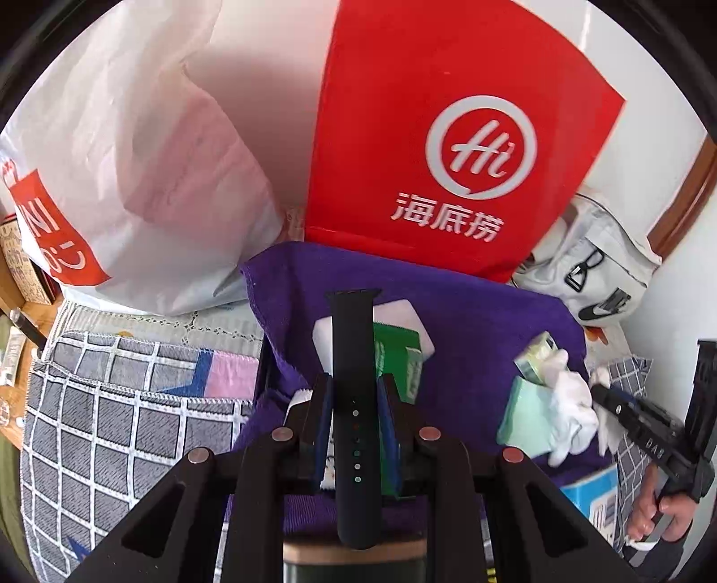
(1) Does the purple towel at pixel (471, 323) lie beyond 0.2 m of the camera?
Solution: Yes
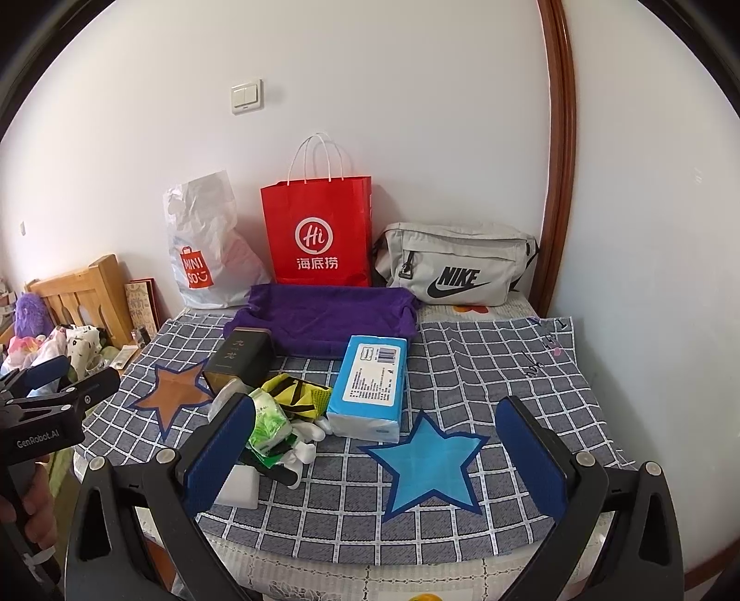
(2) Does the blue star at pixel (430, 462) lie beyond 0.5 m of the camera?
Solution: No
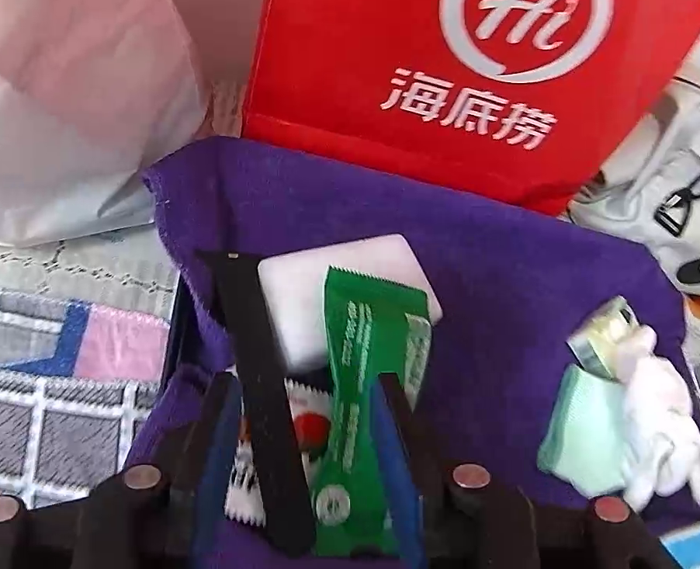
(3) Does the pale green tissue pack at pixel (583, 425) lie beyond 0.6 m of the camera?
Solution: No
